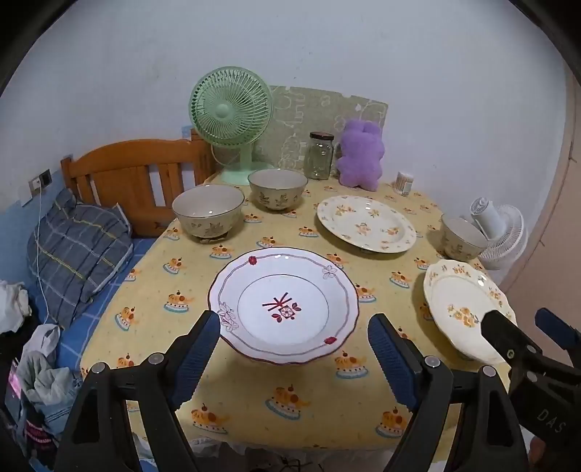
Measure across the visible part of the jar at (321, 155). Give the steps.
True span ≈ 7.5 cm
Edges: (306, 153), (332, 157)
Span in the image = √((332 - 306)² + (157 - 153)²) = 26 px
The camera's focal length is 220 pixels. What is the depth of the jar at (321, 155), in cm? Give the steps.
Distance from the camera = focal length × true span / span in the image = 220 × 7.5 / 26 = 63.5 cm
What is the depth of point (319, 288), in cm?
30.0
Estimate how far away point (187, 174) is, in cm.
73.0
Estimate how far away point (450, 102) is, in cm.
48.7
